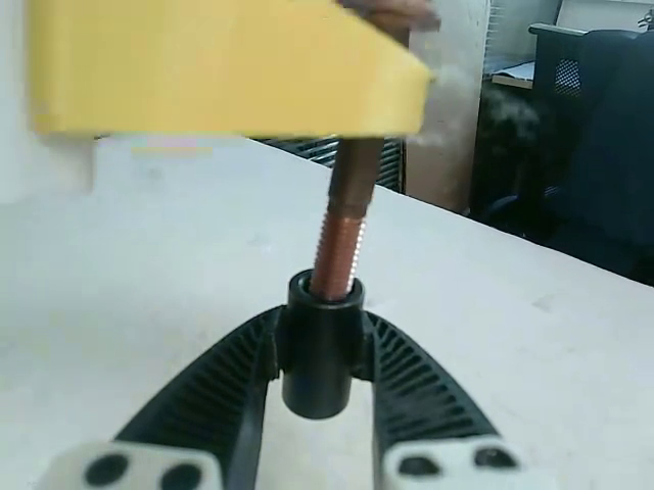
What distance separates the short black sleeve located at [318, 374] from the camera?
approximately 5.0 in
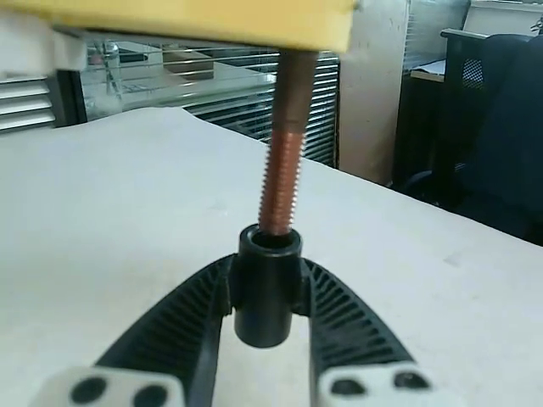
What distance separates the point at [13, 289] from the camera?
approximately 11.7 in
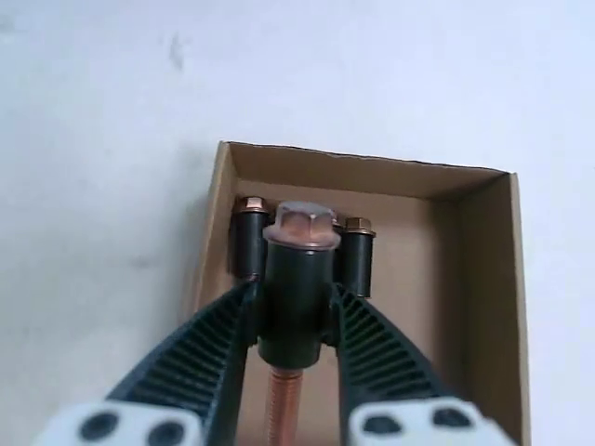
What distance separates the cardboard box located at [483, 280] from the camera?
approximately 8.7 in
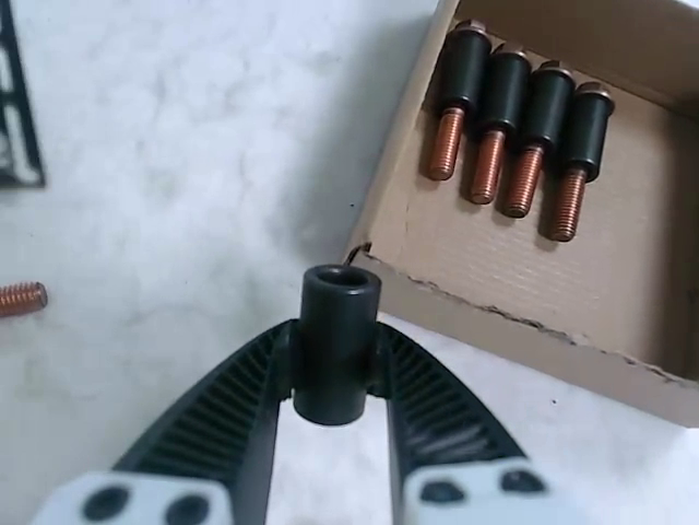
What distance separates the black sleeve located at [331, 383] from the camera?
approximately 4.8 in
